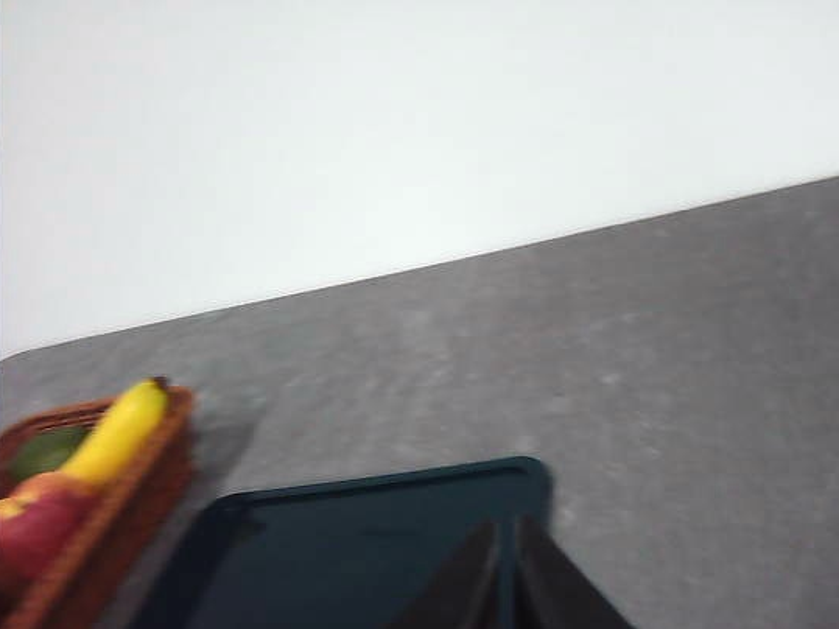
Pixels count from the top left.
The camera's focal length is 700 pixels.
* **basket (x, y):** (86, 584)
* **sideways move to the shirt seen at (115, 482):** Not in frame.
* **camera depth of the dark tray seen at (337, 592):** 420 mm.
